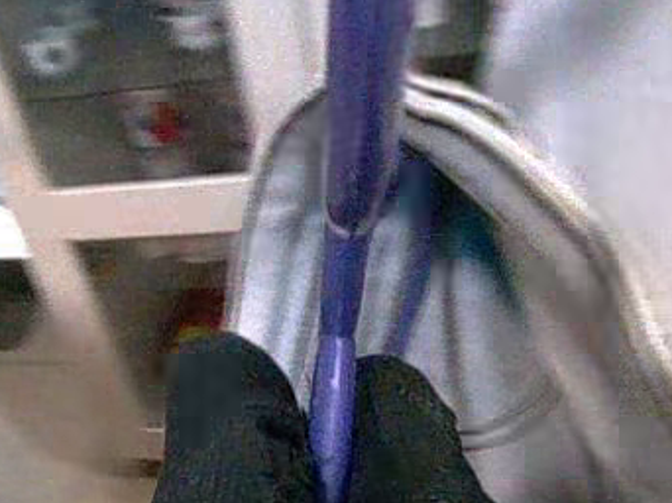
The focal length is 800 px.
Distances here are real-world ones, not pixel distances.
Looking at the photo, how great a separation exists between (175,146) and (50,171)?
0.144m

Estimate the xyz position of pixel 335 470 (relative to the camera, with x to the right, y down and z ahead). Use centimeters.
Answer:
(0.0, 2.1, 7.5)

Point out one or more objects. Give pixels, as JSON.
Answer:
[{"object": "purple hanger", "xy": [368, 87]}]

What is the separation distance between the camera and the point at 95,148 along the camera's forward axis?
860 mm

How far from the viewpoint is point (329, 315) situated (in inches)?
3.29

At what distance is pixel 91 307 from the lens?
89.4cm

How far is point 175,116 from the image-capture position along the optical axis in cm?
86.7

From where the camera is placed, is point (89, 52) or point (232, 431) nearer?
point (232, 431)

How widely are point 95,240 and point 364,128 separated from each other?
0.834 m

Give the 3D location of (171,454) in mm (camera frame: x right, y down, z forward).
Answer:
(-15, 19, 72)

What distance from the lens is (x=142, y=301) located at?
36.25 inches

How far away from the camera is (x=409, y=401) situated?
8.0 centimetres

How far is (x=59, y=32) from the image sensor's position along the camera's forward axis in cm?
83.3

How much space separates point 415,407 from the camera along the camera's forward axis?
0.261 ft

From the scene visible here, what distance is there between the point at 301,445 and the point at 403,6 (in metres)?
0.039
